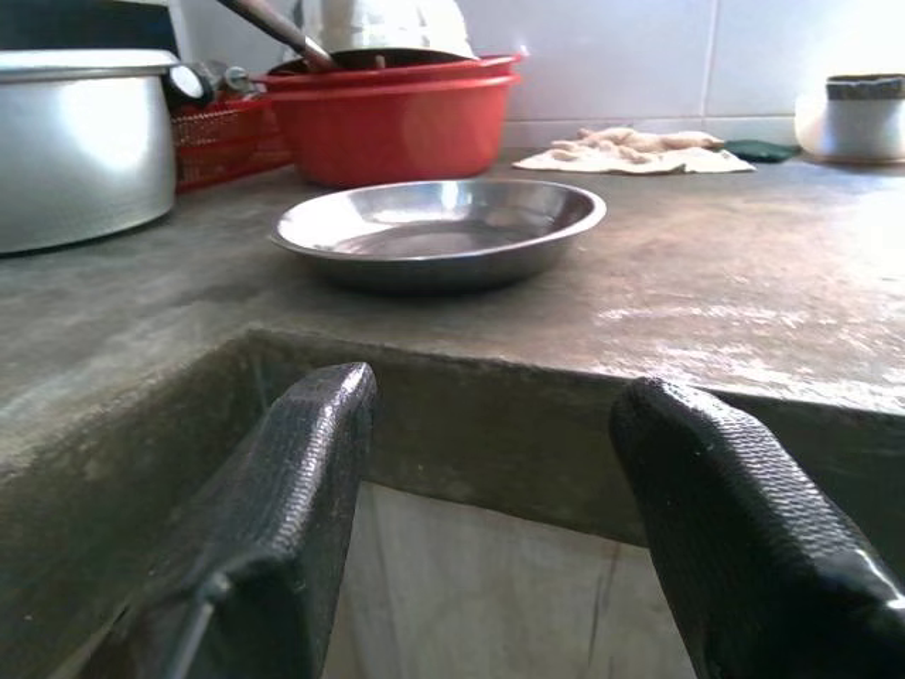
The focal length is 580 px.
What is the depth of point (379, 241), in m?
0.37
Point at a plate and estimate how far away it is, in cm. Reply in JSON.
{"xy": [439, 228], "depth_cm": 38.5}
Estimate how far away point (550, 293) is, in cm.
28.4
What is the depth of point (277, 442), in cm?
7.0
